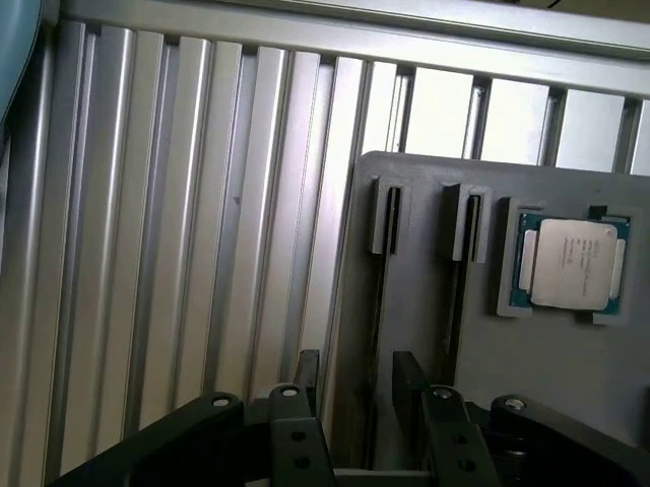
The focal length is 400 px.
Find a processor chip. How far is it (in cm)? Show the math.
Location: (576, 249)
Edges: (568, 309), (579, 220)
Size in pixels = √((579 - 568)² + (309 - 220)²) = 90 px
Physical size ≈ 4.2 cm
Distance from the camera = focal length × physical size / size in pixels = 400 × 4.2 / 90 = 18.7 cm
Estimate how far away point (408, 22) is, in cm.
20.4
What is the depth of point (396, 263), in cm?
20.1
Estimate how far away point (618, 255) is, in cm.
18.9
